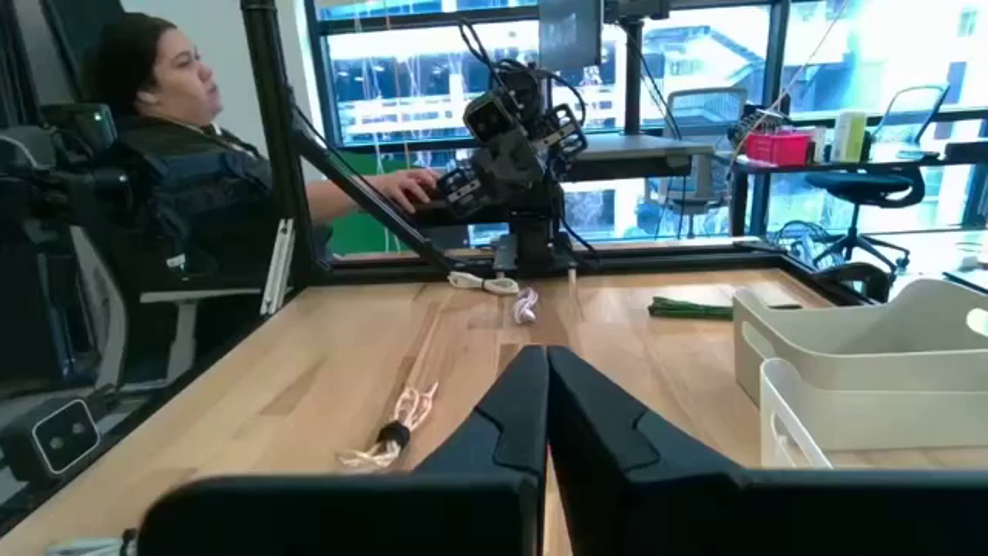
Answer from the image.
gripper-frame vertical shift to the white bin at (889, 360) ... 0.109 m down
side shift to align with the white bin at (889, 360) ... 0.242 m to the right
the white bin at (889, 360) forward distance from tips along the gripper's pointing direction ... 0.190 m
